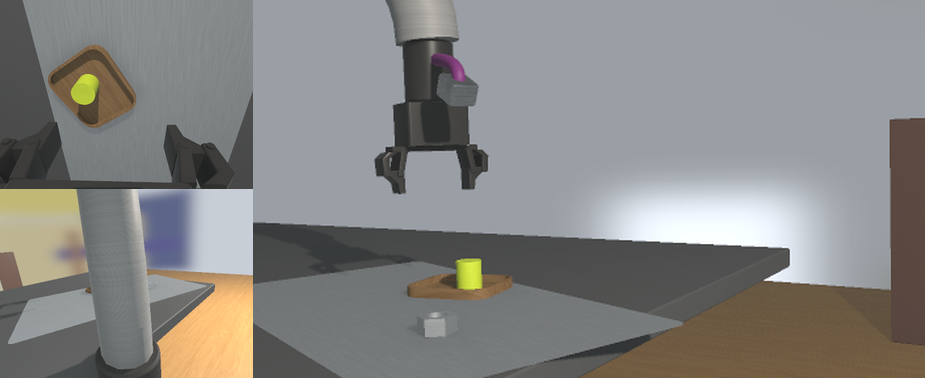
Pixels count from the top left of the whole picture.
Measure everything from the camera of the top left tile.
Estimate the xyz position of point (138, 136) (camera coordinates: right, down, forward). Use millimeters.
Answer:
(20, 71, 277)

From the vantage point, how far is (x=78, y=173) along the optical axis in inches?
12.54

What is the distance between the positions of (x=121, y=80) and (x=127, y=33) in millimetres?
62

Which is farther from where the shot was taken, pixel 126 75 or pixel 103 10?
pixel 126 75

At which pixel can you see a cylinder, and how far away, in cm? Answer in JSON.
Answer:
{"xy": [85, 89], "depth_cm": 19.9}

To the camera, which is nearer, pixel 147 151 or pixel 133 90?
pixel 133 90

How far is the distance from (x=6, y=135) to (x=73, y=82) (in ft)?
0.531

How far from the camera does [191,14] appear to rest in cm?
19.5

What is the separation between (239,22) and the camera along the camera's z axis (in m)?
0.199

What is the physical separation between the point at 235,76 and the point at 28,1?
0.281 meters

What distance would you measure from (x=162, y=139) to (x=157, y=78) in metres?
0.113

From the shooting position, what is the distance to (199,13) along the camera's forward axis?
19.5cm

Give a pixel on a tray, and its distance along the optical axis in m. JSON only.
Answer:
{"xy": [109, 91], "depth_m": 0.237}

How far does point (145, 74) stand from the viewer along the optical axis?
229 mm

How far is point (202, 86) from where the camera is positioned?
236 mm

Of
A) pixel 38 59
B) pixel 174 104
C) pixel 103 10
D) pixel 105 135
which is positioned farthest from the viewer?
pixel 105 135

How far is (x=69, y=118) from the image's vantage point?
10.30 inches

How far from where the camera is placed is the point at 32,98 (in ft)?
0.807

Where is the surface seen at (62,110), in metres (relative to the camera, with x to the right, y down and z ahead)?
(-0.099, 0.024, 0.255)
